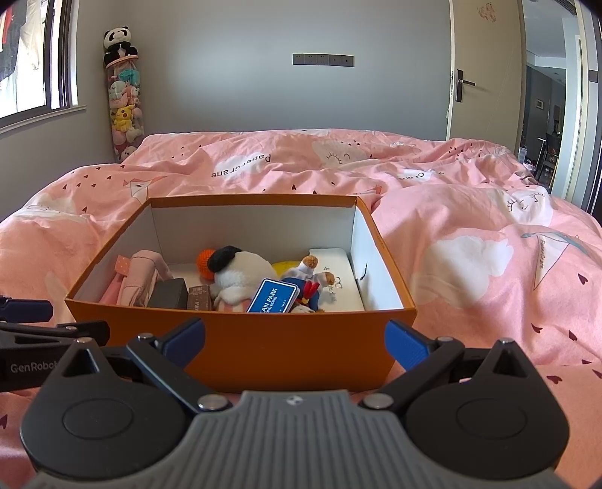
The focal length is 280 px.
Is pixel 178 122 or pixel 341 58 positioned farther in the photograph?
pixel 178 122

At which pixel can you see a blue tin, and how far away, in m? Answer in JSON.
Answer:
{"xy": [272, 297], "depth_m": 0.265}

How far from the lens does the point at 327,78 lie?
172.0 cm

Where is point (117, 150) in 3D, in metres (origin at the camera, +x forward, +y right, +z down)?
(1.765, -1.374, -0.795)

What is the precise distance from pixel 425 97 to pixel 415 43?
434 millimetres

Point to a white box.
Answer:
(338, 278)

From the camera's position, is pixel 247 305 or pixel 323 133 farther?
pixel 323 133

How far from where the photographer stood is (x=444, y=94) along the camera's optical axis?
1.663 m

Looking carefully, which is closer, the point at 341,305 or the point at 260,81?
the point at 341,305

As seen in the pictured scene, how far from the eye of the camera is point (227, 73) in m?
1.690

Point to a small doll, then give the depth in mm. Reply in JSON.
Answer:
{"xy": [310, 275], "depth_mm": 308}

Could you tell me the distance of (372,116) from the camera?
1846mm

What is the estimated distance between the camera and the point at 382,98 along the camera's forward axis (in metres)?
1.764

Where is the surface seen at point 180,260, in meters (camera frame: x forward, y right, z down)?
(0.416, -0.179, 0.011)

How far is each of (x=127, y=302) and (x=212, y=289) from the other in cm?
9.5

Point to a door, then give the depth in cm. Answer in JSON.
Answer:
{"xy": [485, 71], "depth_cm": 144.3}

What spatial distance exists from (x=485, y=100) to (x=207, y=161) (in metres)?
2.123

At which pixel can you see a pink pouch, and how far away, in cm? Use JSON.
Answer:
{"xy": [141, 280], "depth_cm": 25.5}

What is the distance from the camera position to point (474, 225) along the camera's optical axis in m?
0.385

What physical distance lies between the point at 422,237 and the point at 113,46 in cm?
238.1

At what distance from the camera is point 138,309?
7.19 inches

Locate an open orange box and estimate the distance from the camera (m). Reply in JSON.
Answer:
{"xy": [285, 346], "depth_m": 0.205}

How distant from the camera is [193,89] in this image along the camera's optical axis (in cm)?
173.0
